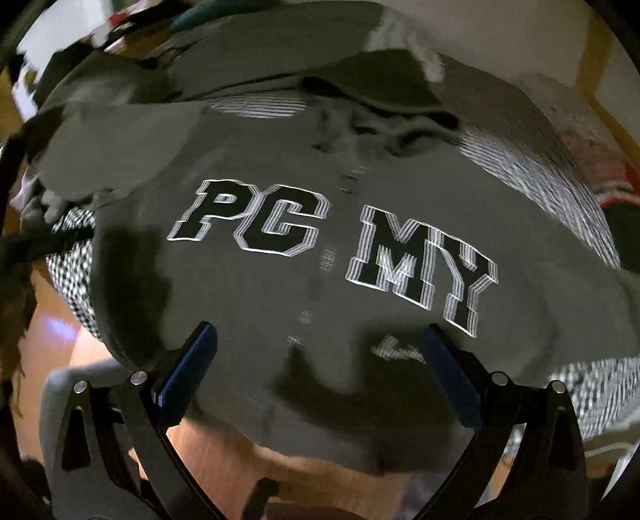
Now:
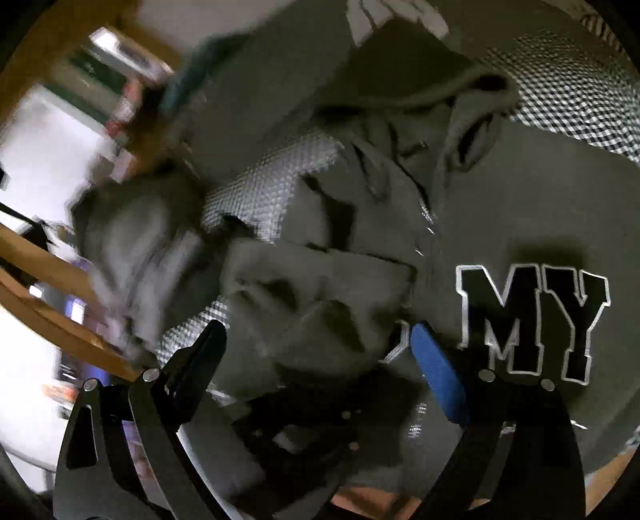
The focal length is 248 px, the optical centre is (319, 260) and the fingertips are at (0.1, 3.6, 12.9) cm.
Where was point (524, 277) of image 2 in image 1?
[421, 231]
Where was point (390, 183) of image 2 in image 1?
[338, 139]
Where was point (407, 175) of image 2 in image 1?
[354, 139]
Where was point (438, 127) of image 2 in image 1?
[390, 126]
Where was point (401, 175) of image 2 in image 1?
[350, 138]
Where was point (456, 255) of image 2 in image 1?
[370, 200]
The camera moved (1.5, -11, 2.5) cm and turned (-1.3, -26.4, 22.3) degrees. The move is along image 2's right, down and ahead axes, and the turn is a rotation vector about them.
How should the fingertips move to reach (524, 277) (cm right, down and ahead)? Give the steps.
Same point in image 1: (421, 231)
Lens distortion: too large to triangulate
Estimated depth ≈ 15.3 cm
Right of the camera ≈ 17.1 cm
Down from the camera ≈ 1.4 cm
From the fingertips = (right, down, depth) - fingertips = (17.1, 1.4, 15.3) - (0.1, 3.6, 12.9) = (17.0, -2.2, 2.4) cm
Between the fingers? no
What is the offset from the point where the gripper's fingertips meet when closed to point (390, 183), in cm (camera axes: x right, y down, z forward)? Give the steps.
Same point in image 1: (338, 139)
Lens distortion: too large to triangulate
Estimated depth ≈ 25.0 cm
Right of the camera ≈ 7.7 cm
Down from the camera ≈ -8.3 cm
From the fingertips = (right, down, depth) - fingertips = (7.7, -8.3, 25.0) - (0.1, 3.6, 12.9) = (7.6, -11.9, 12.1) cm
Between the fingers? no
